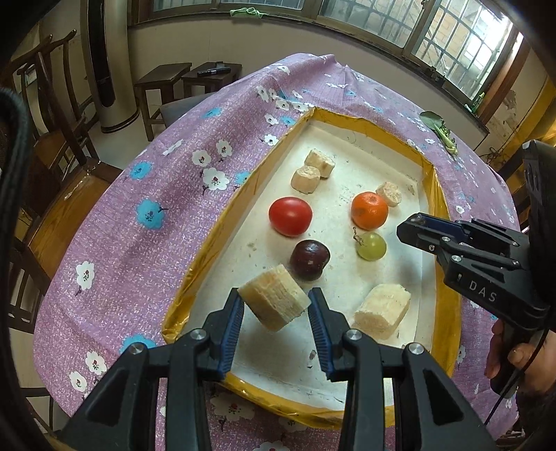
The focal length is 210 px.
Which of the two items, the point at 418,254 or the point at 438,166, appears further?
the point at 438,166

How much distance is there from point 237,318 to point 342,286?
0.095 m

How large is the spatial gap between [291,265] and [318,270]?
0.062 feet

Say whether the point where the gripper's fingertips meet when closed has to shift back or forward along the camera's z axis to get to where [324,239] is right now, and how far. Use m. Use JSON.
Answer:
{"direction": "forward", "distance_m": 0.047}

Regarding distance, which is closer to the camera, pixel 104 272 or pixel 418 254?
pixel 104 272

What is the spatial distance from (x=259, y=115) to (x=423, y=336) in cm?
29.3

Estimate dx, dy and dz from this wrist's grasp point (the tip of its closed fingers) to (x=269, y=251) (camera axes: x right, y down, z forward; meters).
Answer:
(-0.003, -0.025, 0.031)

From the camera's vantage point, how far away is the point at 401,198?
22.9 cm

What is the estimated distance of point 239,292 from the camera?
0.109 metres

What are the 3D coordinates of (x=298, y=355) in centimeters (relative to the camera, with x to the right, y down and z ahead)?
(1.6, 7.8, 12.8)

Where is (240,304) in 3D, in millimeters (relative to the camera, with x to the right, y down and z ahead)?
(-18, 34, 106)

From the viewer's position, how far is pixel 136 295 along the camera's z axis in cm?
12.1

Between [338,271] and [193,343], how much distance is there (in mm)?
127

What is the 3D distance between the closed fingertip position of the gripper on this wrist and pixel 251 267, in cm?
3.1

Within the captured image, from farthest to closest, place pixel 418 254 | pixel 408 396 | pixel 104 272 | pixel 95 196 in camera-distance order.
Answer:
pixel 95 196 > pixel 418 254 > pixel 104 272 > pixel 408 396

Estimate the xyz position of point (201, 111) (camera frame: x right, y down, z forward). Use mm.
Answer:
(-91, -159, 220)

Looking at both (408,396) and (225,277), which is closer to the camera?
(408,396)

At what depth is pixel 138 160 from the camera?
0.178 m

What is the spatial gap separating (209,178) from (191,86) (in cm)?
123.9

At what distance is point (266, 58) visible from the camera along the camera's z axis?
97.1 cm

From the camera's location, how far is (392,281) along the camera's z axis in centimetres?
17.0

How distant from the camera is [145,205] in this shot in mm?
139

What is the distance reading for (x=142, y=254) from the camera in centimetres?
13.3

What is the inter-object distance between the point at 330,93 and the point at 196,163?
0.341m

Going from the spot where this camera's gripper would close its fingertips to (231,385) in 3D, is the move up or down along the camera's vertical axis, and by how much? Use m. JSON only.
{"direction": "down", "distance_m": 0.036}

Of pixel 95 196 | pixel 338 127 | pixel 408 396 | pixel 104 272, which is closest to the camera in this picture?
pixel 408 396

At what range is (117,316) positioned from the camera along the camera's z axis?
10.9 cm
